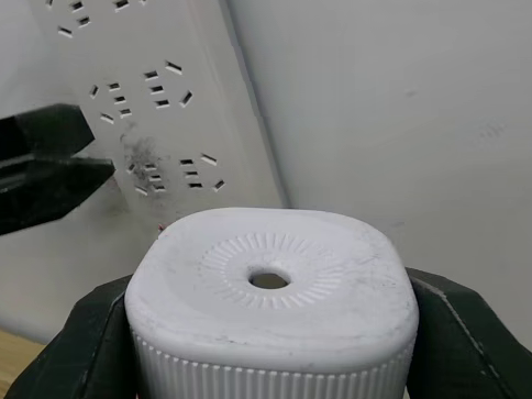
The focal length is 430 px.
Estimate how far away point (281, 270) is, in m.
0.093
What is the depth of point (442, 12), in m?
0.148
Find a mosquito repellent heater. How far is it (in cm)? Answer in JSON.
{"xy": [274, 339], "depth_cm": 6.8}
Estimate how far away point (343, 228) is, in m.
0.104
